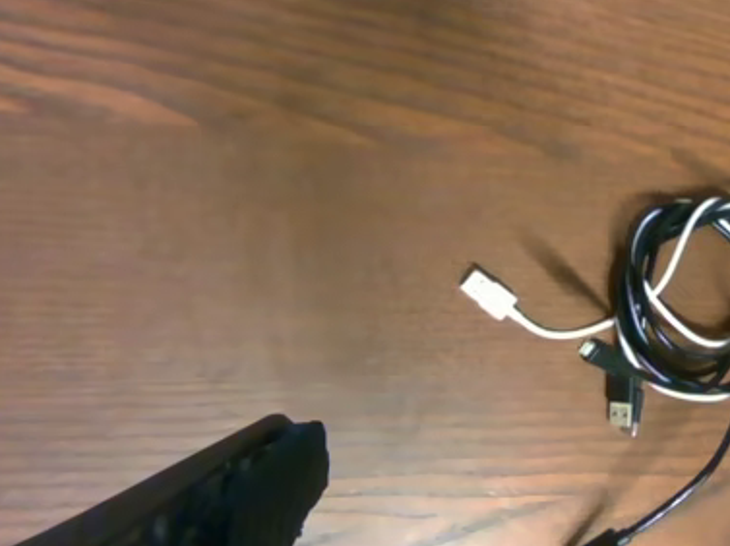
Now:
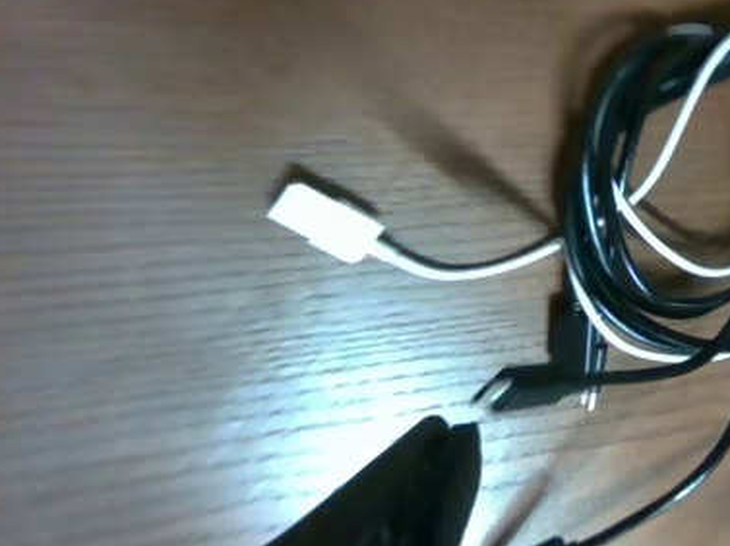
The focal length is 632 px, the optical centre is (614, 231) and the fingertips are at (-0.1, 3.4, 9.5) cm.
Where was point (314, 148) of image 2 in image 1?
[483, 254]
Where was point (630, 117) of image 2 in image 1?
[651, 245]
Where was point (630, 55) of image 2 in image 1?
[650, 211]
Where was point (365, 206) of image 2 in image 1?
[507, 288]
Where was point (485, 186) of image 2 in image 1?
[571, 284]
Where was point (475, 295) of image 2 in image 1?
[563, 349]
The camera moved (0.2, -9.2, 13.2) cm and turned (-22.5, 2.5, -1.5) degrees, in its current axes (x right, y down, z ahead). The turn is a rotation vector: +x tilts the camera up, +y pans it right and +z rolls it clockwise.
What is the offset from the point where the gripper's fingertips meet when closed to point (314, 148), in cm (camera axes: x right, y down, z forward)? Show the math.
In image 1: (483, 254)
Lens distortion: small
Without the rotation = (483, 254) rotated by (22.5, -2.5, 1.5) degrees = (447, -10)
Disparity in y = -10 - 148 = -158 px
Pixels from centre = -10 - 231 = -241 px
Depth = (focal length * move down - pixels from centre * move ahead) / disparity = (632 * (-9.2) - (-241) * 13.2) / (-158) = (-5814.4 - (-3181.2)) / (-158) = -2633.2 / (-158) = 16.7 cm
Right of the camera = (x - centre x) * depth / focal length = (314 - 614) * 16.7 / 632 = -7.9 cm
Down from the camera = (y - centre y) * depth / focal length = (148 - 231) * 16.7 / 632 = -2.2 cm
Offset = (right, down, depth) - fingertips = (-7.9, -2.2, 16.7) - (-0.1, 3.4, 9.5) = (-7.8, -5.6, 7.2) cm
Between the fingers? no
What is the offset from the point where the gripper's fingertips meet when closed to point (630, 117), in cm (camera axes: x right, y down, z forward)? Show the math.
In image 1: (651, 245)
Lens distortion: small
Without the rotation = (651, 245) rotated by (22.5, -2.5, 1.5) degrees = (628, -14)
Disparity in y = -14 - 117 = -131 px
Pixels from centre = -14 - 231 = -245 px
Depth = (focal length * move down - pixels from centre * move ahead) / disparity = (632 * (-9.2) - (-245) * 13.2) / (-131) = (-5814.4 - (-3234)) / (-131) = -2580.4 / (-131) = 19.7 cm
Right of the camera = (x - centre x) * depth / focal length = (630 - 614) * 19.7 / 632 = 0.5 cm
Down from the camera = (y - centre y) * depth / focal length = (117 - 231) * 19.7 / 632 = -3.6 cm
Offset = (right, down, depth) - fingertips = (0.5, -3.6, 19.7) - (-0.1, 3.4, 9.5) = (0.6, -7.0, 10.2) cm
Between the fingers? no
